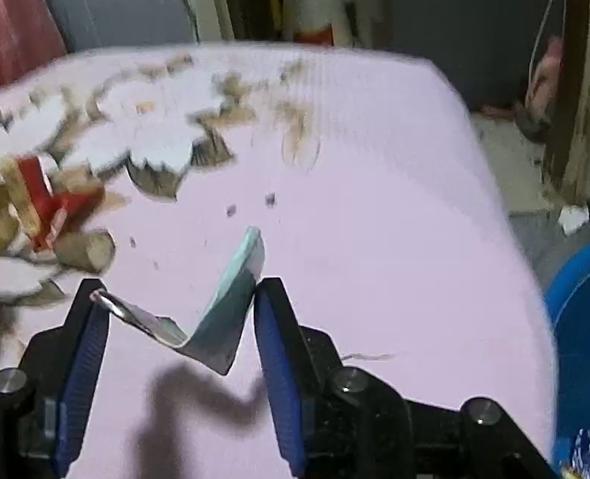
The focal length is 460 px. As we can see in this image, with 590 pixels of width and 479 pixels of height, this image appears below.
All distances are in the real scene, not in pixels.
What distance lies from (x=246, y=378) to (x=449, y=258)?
8.8cm

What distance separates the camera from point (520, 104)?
1092 millimetres

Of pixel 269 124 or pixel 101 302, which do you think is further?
pixel 269 124

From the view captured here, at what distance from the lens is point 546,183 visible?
0.938 metres

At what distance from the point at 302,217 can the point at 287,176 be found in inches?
1.08

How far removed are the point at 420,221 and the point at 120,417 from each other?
0.137m

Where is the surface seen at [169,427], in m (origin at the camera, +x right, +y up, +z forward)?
(-0.038, -0.063, 0.139)

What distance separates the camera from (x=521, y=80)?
3.486ft

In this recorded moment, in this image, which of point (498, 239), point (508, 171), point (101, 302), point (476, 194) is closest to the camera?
point (101, 302)

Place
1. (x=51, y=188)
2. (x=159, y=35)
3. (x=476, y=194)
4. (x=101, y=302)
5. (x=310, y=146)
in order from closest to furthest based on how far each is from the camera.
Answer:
(x=101, y=302) < (x=476, y=194) < (x=310, y=146) < (x=51, y=188) < (x=159, y=35)

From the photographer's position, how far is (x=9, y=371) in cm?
7.2

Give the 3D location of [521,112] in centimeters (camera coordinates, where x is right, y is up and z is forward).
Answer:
(62.2, 30.4, 108.5)

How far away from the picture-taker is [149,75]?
0.966ft

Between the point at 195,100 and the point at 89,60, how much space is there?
16.7 cm

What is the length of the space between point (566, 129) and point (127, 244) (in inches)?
36.65

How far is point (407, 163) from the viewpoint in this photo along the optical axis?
0.214 m

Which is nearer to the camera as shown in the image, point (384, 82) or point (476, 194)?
point (476, 194)

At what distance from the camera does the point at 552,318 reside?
0.258m

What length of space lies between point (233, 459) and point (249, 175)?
0.133 meters

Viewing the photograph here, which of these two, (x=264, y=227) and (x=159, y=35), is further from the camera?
(x=159, y=35)

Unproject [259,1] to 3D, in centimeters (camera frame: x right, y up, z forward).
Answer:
(-8.7, 77.9, 136.7)

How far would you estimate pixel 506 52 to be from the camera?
3.326 feet

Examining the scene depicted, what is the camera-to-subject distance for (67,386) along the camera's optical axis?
0.244 feet
